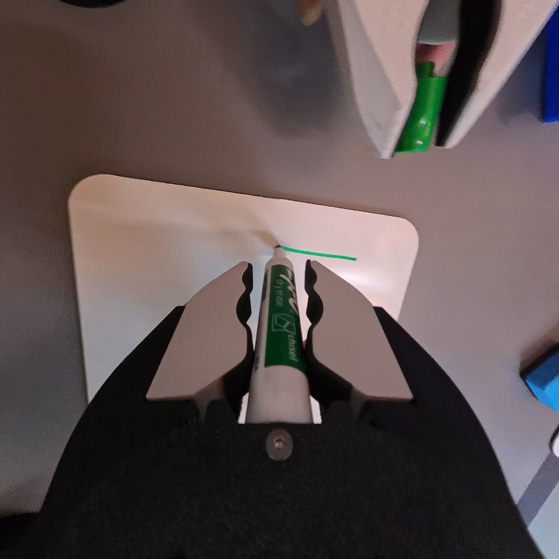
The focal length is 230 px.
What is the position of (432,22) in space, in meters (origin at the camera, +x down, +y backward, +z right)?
(-0.104, -0.095, 0.062)

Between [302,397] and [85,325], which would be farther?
[85,325]

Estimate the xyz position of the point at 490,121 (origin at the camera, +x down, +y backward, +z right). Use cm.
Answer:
(-10.9, -16.2, 14.5)

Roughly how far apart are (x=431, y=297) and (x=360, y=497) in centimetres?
19.0

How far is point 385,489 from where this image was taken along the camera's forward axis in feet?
0.142

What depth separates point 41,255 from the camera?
0.142m

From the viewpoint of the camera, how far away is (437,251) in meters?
0.183

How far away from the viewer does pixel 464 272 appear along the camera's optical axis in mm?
192

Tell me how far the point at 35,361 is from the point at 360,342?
8.29 inches

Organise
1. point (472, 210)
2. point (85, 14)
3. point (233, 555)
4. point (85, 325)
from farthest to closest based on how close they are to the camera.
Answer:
1. point (472, 210)
2. point (85, 325)
3. point (85, 14)
4. point (233, 555)

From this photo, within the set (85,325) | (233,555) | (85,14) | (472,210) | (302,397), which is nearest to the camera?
(233,555)

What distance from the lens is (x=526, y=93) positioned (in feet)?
0.524

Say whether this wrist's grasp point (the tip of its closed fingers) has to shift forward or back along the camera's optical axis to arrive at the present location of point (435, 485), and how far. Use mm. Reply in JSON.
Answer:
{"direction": "back", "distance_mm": 101}

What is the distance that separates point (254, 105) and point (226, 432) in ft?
0.527

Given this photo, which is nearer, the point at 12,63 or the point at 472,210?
the point at 12,63

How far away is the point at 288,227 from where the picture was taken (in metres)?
0.160

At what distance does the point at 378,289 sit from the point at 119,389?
17.2 cm

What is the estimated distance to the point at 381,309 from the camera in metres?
0.092

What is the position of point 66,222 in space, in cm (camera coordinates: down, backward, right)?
(-3.4, -13.9, -12.6)

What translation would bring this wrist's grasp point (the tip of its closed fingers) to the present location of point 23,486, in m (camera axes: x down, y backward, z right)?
(0.170, -0.039, -0.200)

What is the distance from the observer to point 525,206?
7.24 inches

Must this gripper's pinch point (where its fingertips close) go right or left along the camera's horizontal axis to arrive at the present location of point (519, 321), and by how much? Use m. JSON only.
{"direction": "right", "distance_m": 0.221}

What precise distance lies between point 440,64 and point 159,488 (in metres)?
0.180

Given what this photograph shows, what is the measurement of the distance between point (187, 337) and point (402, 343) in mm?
72

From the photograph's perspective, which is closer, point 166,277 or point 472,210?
point 166,277

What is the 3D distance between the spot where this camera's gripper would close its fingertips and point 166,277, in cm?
7.6

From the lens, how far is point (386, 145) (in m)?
0.091
